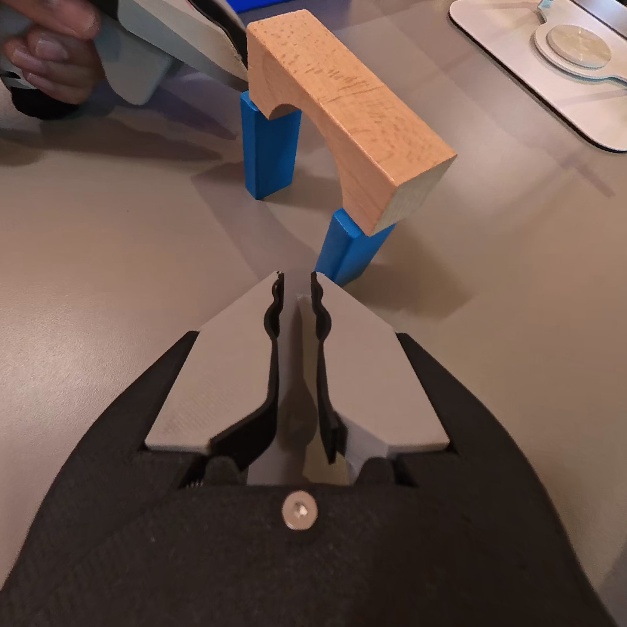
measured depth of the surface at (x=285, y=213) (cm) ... 19
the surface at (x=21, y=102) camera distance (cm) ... 18
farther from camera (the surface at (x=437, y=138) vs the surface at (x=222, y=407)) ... surface at (x=437, y=138)
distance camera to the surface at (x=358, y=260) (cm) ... 15
